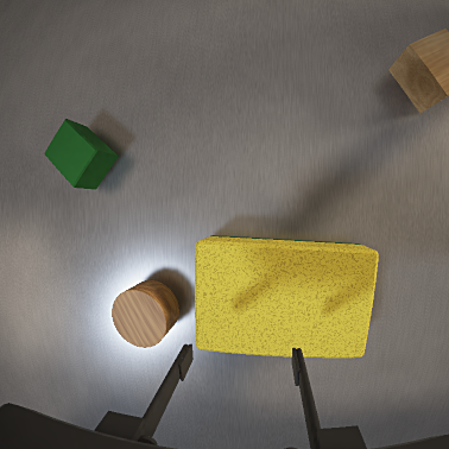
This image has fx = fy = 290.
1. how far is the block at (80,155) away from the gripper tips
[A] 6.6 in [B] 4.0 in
A
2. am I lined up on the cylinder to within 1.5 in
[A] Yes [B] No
B
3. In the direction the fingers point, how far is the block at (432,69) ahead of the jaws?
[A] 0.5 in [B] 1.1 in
B
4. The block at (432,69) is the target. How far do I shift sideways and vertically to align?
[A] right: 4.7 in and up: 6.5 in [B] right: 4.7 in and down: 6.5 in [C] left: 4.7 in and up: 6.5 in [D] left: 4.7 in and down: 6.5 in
A
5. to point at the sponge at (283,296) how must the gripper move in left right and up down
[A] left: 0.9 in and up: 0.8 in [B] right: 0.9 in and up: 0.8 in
B
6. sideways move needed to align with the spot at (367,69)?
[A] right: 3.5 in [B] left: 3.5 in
A
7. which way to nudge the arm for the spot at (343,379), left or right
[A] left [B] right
B
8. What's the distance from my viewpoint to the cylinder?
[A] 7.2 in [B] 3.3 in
A
